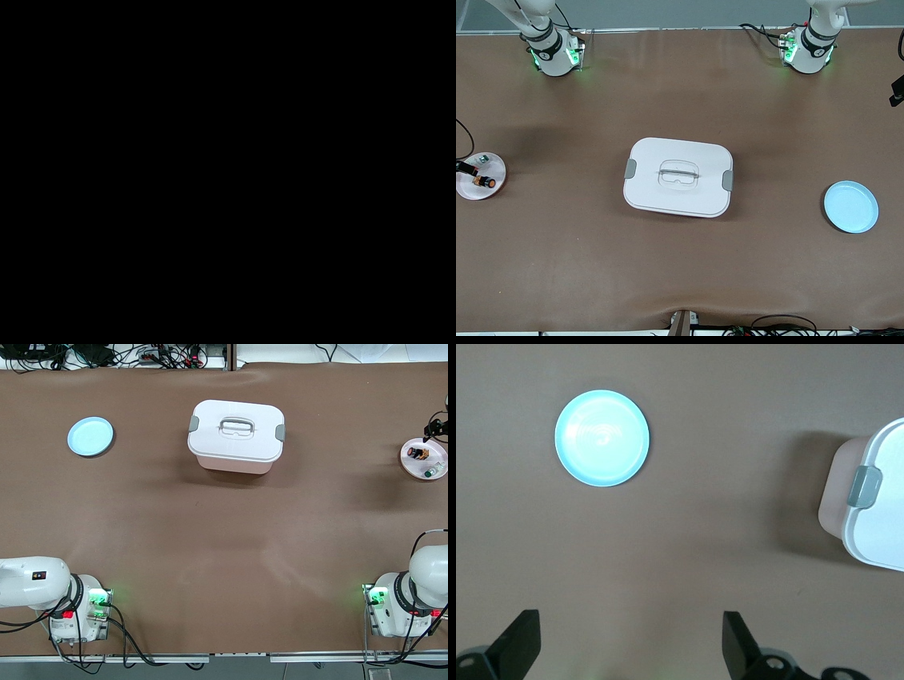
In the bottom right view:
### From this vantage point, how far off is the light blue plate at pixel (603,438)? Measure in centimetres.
61.1 cm.

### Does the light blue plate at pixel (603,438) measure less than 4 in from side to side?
No.

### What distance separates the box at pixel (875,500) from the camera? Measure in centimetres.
47.8 cm.

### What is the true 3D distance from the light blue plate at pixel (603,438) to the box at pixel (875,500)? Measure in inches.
18.9 in.

